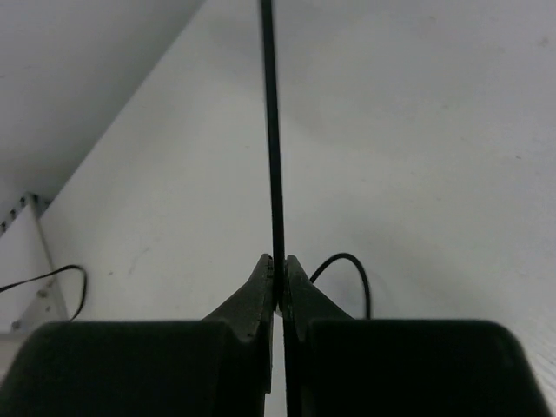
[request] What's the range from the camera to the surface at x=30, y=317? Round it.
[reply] Somewhere near 47 cm.
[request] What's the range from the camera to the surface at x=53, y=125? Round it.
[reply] Somewhere near 59 cm.
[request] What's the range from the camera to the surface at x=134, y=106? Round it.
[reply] Somewhere near 53 cm.
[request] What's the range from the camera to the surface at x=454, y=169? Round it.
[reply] Somewhere near 26 cm.
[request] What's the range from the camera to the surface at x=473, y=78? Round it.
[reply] Somewhere near 28 cm.
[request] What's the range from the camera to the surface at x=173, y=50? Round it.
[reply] Somewhere near 53 cm.
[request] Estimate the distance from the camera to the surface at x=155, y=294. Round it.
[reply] That's 38 cm.
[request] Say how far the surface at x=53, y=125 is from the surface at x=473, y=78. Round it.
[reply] About 64 cm, straight-line.
